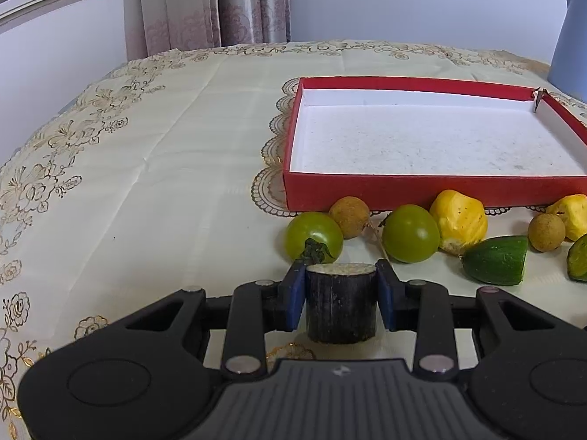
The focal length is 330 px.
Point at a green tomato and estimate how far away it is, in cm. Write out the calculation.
Pixel: (410, 232)
Edges: (411, 204), (411, 262)
Span in pixels = 262 - 204 = 58 px
Physical span: about 3.5 cm
Distance = focal length * physical span / span in pixels = 330 * 3.5 / 58 = 19.9 cm
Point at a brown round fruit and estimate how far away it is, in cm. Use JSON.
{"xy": [545, 232], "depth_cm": 19.7}
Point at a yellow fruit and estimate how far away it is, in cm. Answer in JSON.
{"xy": [459, 216], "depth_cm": 20.1}
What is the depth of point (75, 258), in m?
0.183
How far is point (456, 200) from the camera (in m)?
0.207
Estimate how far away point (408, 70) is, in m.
0.488
